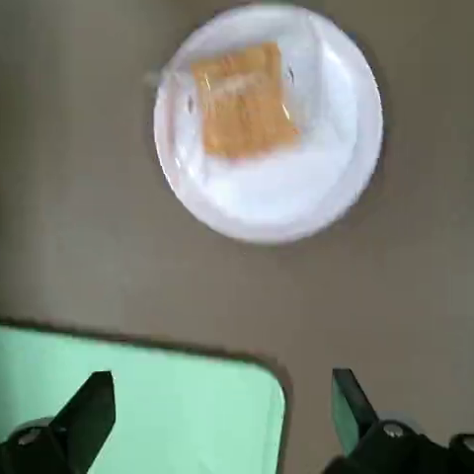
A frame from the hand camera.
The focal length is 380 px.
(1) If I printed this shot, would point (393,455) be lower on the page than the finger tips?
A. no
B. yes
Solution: B
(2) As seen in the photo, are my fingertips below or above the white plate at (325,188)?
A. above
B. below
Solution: B
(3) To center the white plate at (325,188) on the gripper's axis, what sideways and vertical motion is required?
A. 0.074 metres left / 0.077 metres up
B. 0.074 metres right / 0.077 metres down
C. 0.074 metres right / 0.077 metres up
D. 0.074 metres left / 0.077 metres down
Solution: C
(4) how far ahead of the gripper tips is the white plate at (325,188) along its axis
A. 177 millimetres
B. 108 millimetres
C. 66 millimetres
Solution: A
